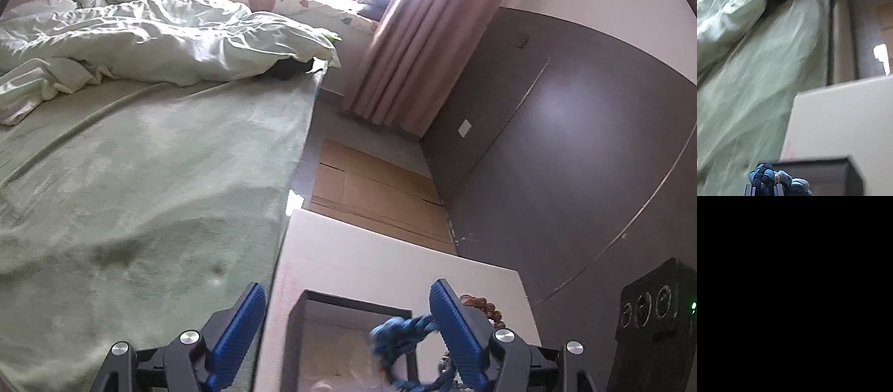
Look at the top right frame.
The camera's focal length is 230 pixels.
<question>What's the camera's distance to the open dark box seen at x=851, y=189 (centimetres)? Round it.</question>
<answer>approximately 19 cm</answer>
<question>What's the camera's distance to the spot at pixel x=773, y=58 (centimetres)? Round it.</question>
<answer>approximately 51 cm</answer>
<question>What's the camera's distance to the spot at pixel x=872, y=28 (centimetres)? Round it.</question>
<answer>approximately 114 cm</answer>
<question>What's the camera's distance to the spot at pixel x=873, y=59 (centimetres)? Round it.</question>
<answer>approximately 99 cm</answer>
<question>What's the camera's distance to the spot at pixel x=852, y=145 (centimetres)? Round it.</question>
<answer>approximately 27 cm</answer>
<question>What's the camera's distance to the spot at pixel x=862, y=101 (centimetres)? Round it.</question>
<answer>approximately 30 cm</answer>
